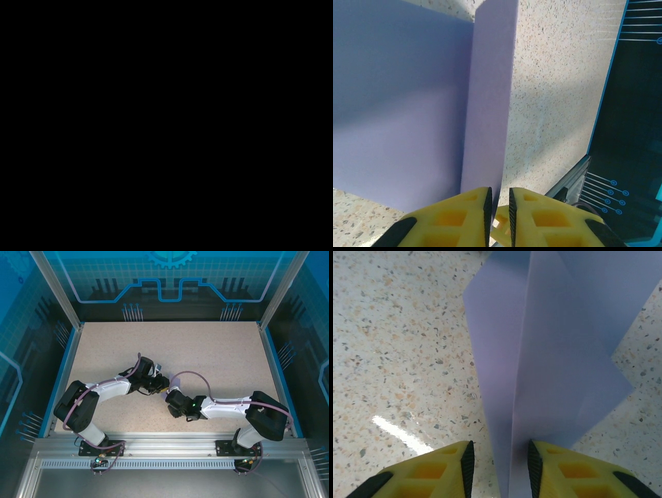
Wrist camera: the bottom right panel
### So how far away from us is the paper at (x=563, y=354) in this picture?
12.2 centimetres

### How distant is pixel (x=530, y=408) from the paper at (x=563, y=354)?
3.8 centimetres

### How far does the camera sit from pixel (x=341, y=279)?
13.4 centimetres

